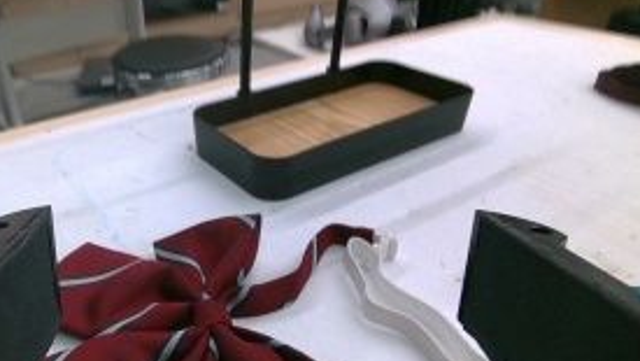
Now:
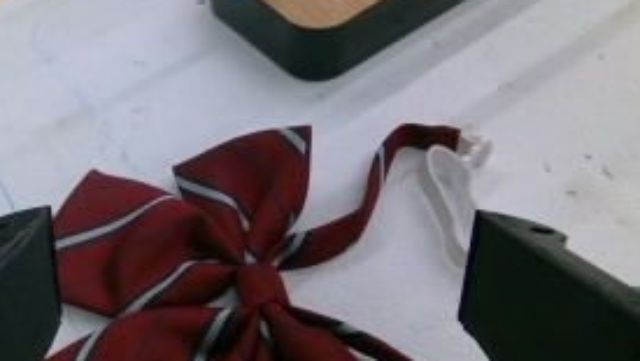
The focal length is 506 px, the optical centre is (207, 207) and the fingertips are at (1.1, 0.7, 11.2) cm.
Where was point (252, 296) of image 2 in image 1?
[204, 321]
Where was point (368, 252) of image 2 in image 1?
[301, 310]
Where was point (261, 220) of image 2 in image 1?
[217, 273]
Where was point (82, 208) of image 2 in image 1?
[77, 264]
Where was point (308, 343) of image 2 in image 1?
[245, 350]
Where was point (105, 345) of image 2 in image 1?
[80, 354]
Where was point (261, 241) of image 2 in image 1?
[216, 286]
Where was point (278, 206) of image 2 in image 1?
[231, 263]
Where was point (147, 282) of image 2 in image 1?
[121, 315]
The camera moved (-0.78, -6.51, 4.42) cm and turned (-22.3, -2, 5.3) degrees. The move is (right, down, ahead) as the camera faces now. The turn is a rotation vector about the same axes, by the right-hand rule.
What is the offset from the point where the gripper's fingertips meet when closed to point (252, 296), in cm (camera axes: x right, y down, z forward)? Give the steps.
In image 1: (204, 321)
Lens distortion: small
Corrected for the turn = (204, 321) rotated by (22.3, 2, -5.3) degrees = (223, 121)
Disparity in y = 121 − 296 = -175 px
Pixels from centre = 121 − 207 = -86 px
Depth = (focal length × move down − pixels from centre × move ahead) ÷ disparity = (506 × (-6.51) − (-86) × 4.42) ÷ (-175) = (-3294.06 − (-380.12)) ÷ (-175) = -2913.94 ÷ (-175) = 16.7 cm
Right of the camera = (x − centre x) × depth ÷ focal length = (252 − 207) × 16.7 ÷ 506 = 1.5 cm
Down from the camera = (y − centre y) × depth ÷ focal length = (296 − 207) × 16.7 ÷ 506 = 2.9 cm
Offset = (right, down, depth) − fingertips = (1.5, 2.9, 16.7) − (1.1, 0.7, 11.2) = (0.4, 2.2, 5.5) cm
Between the fingers? no
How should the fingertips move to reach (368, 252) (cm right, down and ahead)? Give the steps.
In image 1: (301, 310)
Lens distortion: small
Corrected for the turn = (301, 310) rotated by (22.3, 2, -5.3) degrees = (320, 101)
Disparity in y = 101 − 252 = -151 px
Pixels from centre = 101 − 207 = -106 px
Depth = (focal length × move down − pixels from centre × move ahead) ÷ disparity = (506 × (-6.51) − (-106) × 4.42) ÷ (-151) = (-3294.06 − (-468.52)) ÷ (-151) = -2825.54 ÷ (-151) = 18.7 cm
Right of the camera = (x − centre x) × depth ÷ focal length = (368 − 207) × 18.7 ÷ 506 = 5.9 cm
Down from the camera = (y − centre y) × depth ÷ focal length = (252 − 207) × 18.7 ÷ 506 = 1.7 cm
Offset = (right, down, depth) − fingertips = (5.9, 1.7, 18.7) − (1.1, 0.7, 11.2) = (4.8, 1.0, 7.5) cm
Between the fingers? no
